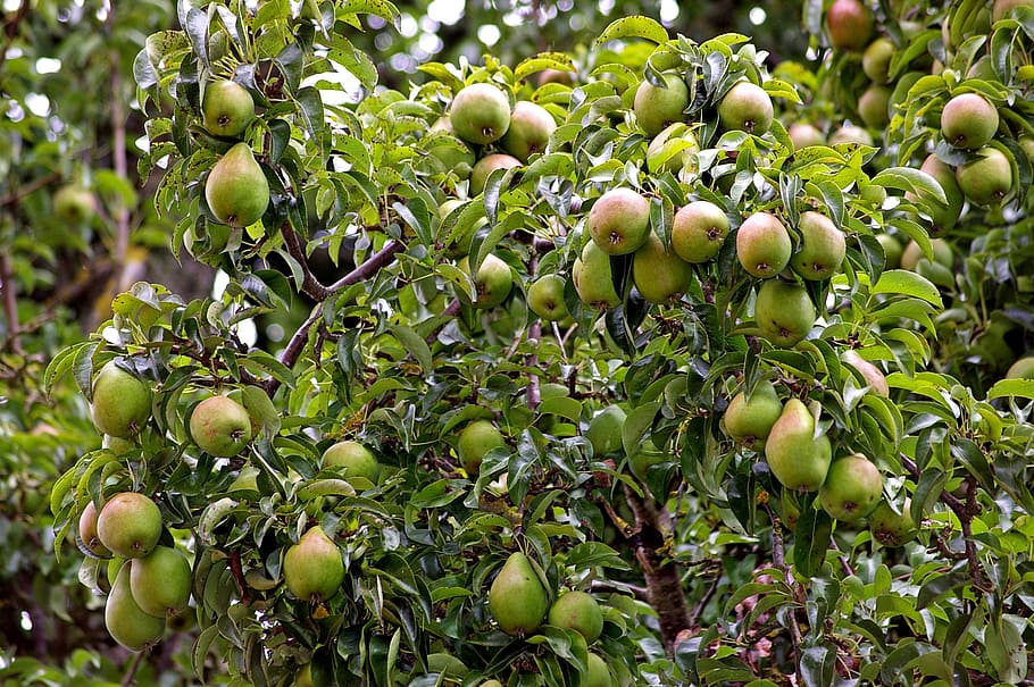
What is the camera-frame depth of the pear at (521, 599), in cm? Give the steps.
Edges: (518, 552), (518, 635)
Real size across the line of sight ≈ 8.5 cm
Apparent size = 635 − 552 = 83 px
Focal length ≈ 3750 px
Depth = focal length × real size / apparent size = 3750 × 8.5 / 83 = 384.0 cm
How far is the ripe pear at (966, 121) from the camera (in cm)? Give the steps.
Edges: (940, 120), (999, 120)
Real size across the line of sight ≈ 6.6 cm
Apparent size = 999 − 940 = 59 px
Depth = focal length × real size / apparent size = 3750 × 6.6 / 59 = 419.5 cm
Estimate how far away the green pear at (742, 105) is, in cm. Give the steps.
Edges: (717, 108), (773, 108)
Real size across the line of sight ≈ 5.8 cm
Apparent size = 773 − 717 = 56 px
Depth = focal length × real size / apparent size = 3750 × 5.8 / 56 = 388.4 cm
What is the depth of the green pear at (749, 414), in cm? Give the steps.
Edges: (769, 381), (735, 441)
Real size across the line of sight ≈ 6.8 cm
Apparent size = √((769 − 735)² + (441 − 381)²) = 69 px
Depth = focal length × real size / apparent size = 3750 × 6.8 / 69 = 369.6 cm
